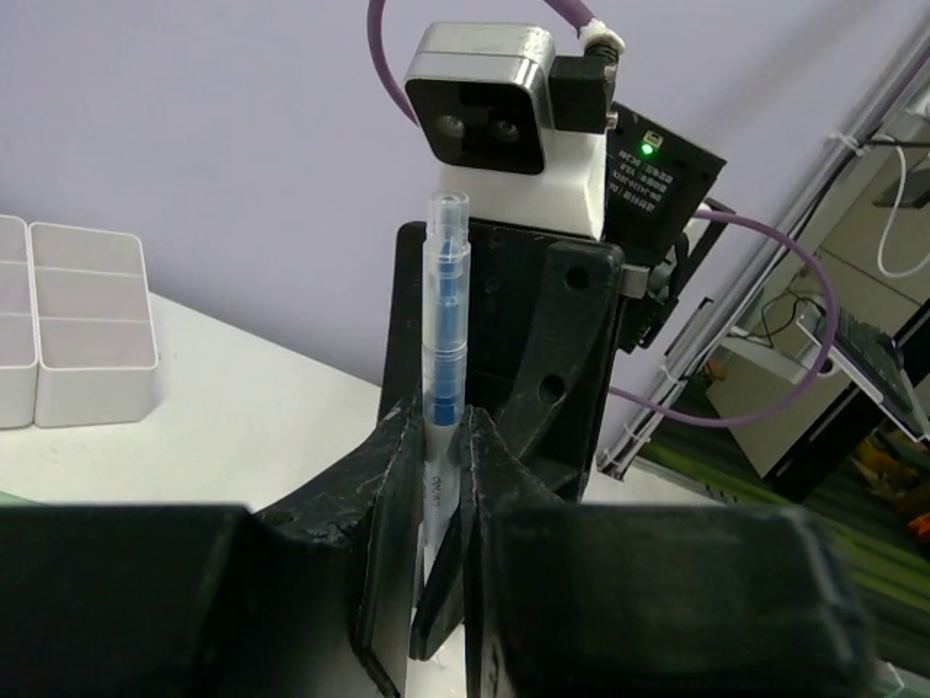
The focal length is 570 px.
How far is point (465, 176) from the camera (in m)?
0.20
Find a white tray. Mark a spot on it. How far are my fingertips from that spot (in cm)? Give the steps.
Where the fingertips would meet: pixel (441, 418), depth ~ 14.9 cm
White tray: pixel (98, 352), depth ~ 53.8 cm
Ahead = object depth - fingertip depth = 53.8 - 14.9 = 38.9 cm
Right of the fingertips ~ -34.3 cm
Down from the fingertips ~ -1.8 cm
Straight-line distance = sqrt(ahead**2 + right**2 + down**2) = sqrt(38.9**2 + (-34.3)**2 + (-1.8)**2) = 51.9 cm
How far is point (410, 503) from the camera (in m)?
0.12
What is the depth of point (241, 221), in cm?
75.5
